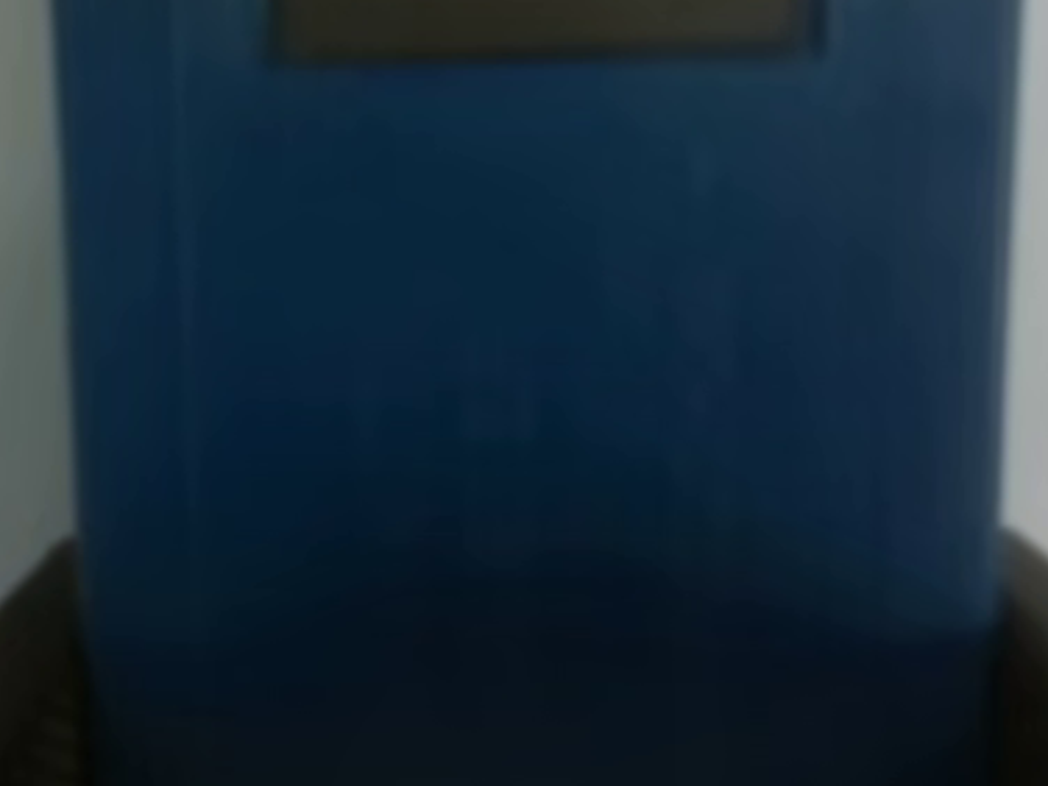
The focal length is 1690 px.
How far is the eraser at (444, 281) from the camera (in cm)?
9.4
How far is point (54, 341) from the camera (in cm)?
13.8
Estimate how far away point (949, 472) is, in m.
0.096
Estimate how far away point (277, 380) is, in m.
0.096
